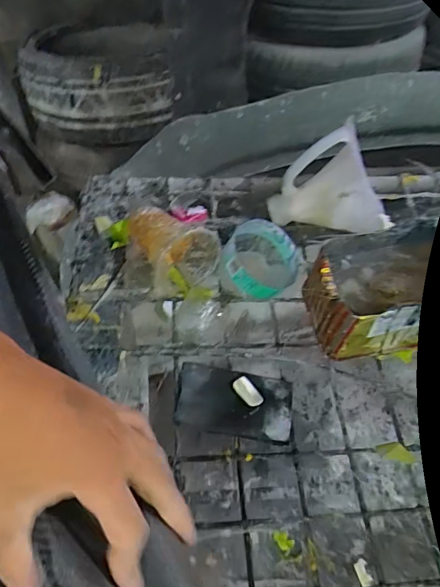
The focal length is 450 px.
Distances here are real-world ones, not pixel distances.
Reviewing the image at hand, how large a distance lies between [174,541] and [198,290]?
0.252 m

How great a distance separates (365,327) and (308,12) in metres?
0.955

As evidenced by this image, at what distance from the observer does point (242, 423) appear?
432 mm

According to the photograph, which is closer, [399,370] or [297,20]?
[297,20]

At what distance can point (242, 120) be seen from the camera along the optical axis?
40.84 inches

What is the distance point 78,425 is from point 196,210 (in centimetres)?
36.2

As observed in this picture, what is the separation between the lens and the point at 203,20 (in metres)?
1.009

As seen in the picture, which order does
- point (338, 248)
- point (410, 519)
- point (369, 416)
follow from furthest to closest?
1. point (369, 416)
2. point (410, 519)
3. point (338, 248)

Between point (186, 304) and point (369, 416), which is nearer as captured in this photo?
point (186, 304)

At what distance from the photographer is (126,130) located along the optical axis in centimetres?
131.2

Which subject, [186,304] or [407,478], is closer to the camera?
[186,304]

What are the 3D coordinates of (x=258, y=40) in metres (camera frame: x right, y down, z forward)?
(0.099, -0.647, 1.164)

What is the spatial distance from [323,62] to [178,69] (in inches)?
15.04

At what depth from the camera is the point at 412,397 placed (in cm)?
118.8

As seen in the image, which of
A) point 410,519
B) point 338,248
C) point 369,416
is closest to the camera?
point 338,248

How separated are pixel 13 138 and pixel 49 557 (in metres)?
0.978

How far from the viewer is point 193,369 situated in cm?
45.5

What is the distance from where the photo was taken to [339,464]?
3.557ft

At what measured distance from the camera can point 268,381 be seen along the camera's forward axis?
0.456 m

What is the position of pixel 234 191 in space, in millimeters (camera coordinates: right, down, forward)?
(19, -134, 598)

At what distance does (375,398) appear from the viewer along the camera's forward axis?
1208 mm

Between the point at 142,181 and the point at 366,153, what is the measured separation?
0.757 metres

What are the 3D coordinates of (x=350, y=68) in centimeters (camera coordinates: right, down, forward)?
(35.1, -60.5, 122.1)
